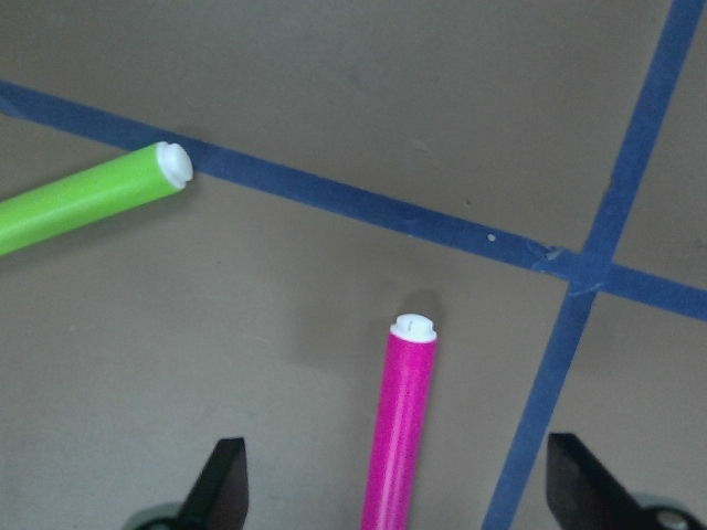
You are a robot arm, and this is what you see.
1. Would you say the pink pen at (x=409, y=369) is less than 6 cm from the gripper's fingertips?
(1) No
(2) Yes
(2) Yes
